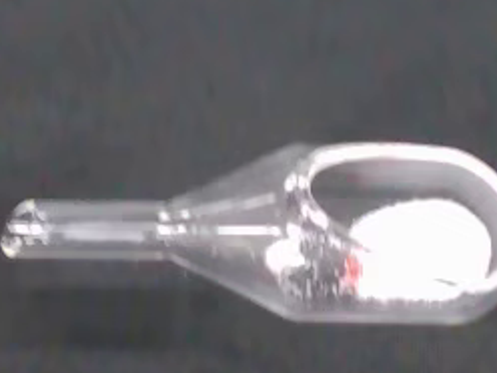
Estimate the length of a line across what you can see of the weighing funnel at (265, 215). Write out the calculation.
Physical size ≈ 3.2 cm
Opposite edges: (265, 155), (265, 309)
Size in pixels = 309 - 155 = 154 px
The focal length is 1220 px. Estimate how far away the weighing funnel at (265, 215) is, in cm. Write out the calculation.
Depth = focal length × physical size / size in pixels = 1220 × 3.2 / 154 = 25.4 cm
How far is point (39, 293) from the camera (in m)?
0.26
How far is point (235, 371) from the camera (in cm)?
24.7
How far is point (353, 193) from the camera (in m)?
0.25
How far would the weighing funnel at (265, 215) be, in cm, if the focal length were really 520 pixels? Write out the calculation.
Depth = focal length × physical size / size in pixels = 520 × 3.2 / 154 = 10.8 cm
